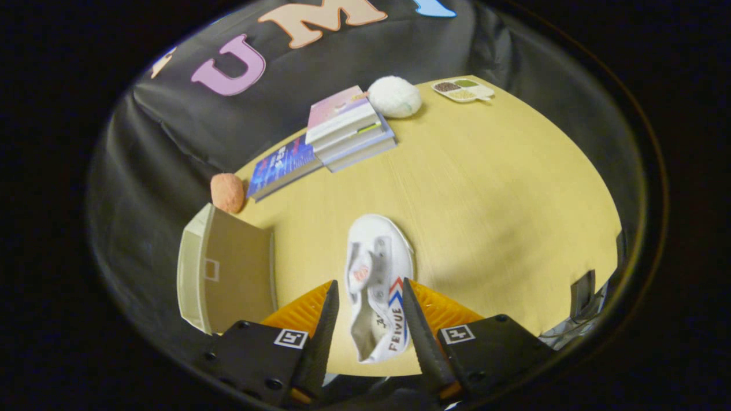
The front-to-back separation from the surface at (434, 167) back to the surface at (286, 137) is 39.9 cm.
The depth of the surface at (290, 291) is 30.6 cm.
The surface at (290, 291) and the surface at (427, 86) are 77.7 cm apart.
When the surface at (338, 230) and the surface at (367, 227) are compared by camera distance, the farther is the surface at (338, 230).
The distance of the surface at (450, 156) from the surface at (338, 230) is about 26.5 cm.
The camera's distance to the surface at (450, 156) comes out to 32.9 cm.
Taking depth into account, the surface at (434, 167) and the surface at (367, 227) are 17.9 cm apart.
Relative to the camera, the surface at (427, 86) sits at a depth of 51.0 cm.
